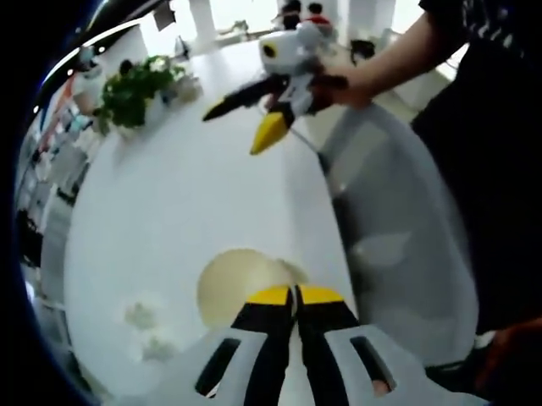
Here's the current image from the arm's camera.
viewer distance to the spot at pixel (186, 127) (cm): 47.2
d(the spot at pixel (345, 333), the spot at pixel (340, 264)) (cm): 22.3
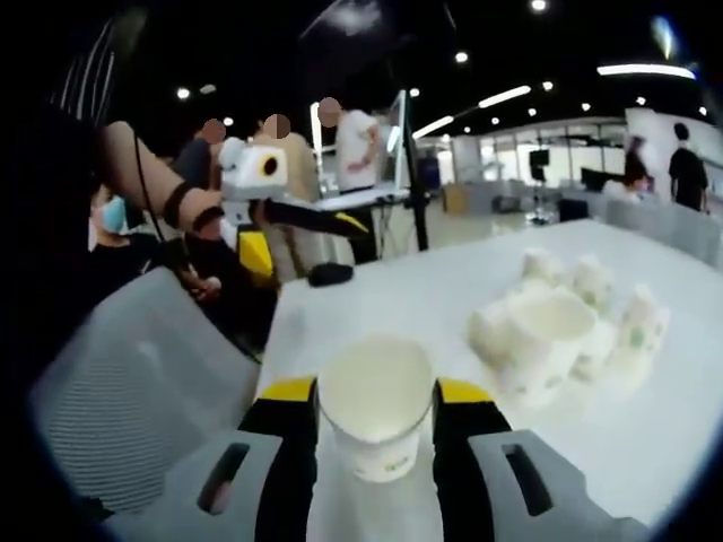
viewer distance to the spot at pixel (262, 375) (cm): 23.7
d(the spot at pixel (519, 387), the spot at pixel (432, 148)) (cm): 583.7
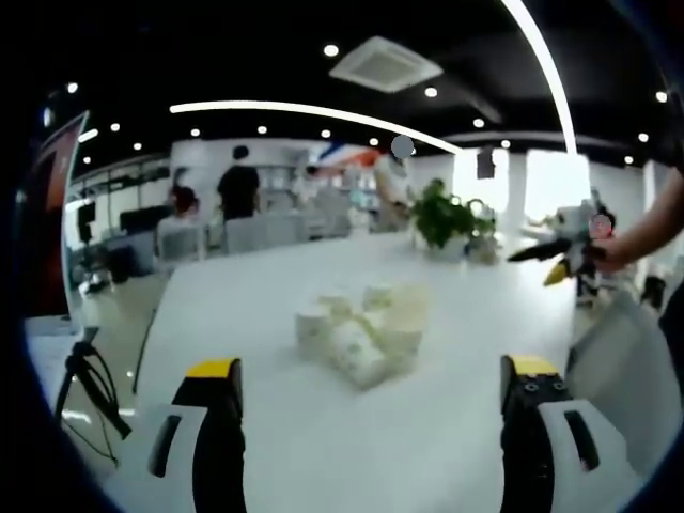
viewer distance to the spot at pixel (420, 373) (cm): 30.5
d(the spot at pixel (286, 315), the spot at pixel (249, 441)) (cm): 30.6
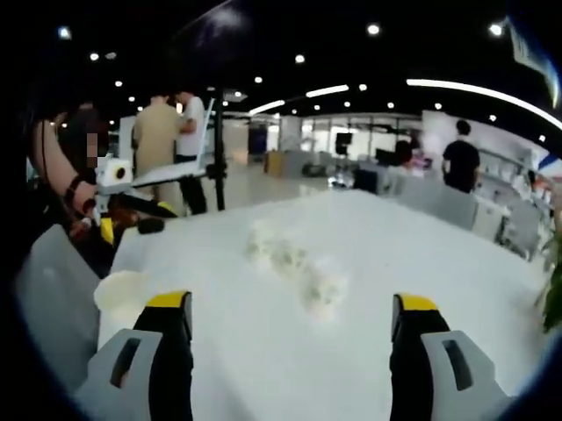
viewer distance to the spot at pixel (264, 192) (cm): 398.3
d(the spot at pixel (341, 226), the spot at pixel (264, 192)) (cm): 351.1
